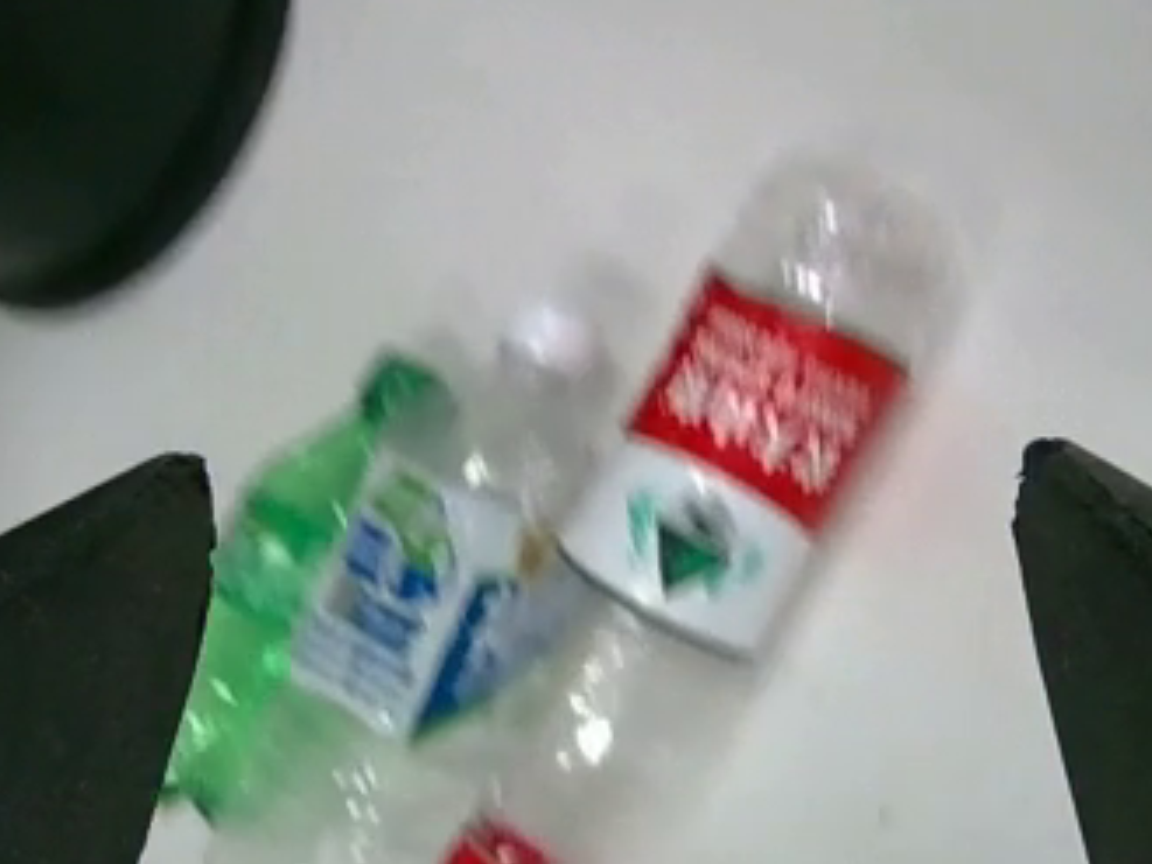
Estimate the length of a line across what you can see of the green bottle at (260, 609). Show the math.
Real span ≈ 15.8 cm
Opposite edges: (164, 800), (391, 354)
Span in the image = √((391 − 164)² + (800 − 354)²) = 500 px
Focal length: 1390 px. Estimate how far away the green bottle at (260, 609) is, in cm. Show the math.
Depth = focal length × real span ÷ span in the image = 1390 × 15.8 ÷ 500 = 43.9 cm
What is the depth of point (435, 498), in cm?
38.9
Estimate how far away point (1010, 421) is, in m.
0.376
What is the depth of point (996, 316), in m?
0.387
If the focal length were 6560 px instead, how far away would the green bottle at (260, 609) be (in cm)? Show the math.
Depth = focal length × real span ÷ span in the image = 6560 × 15.8 ÷ 500 = 207.3 cm
